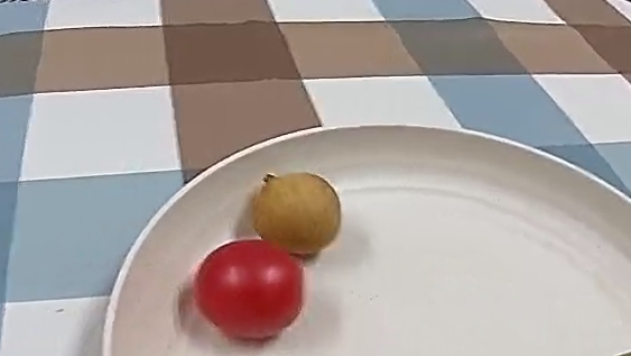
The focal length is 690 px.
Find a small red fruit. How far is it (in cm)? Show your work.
Position in the image: (247, 284)
Endpoints: (194, 289), (303, 289)
Apparent size = 303 - 194 = 109 px
Actual size ~ 3.6 cm
Depth = focal length * actual size / apparent size = 690 * 3.6 / 109 = 22.8 cm
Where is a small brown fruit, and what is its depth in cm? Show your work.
Position in the image: (296, 209)
Endpoints: (252, 214), (341, 214)
Apparent size = 341 - 252 = 89 px
Actual size ~ 3.3 cm
Depth = focal length * actual size / apparent size = 690 * 3.3 / 89 = 25.6 cm
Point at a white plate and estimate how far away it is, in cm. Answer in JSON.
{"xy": [483, 270], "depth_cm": 27.1}
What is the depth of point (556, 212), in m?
0.286
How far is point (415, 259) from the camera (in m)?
0.272
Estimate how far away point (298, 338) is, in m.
0.239
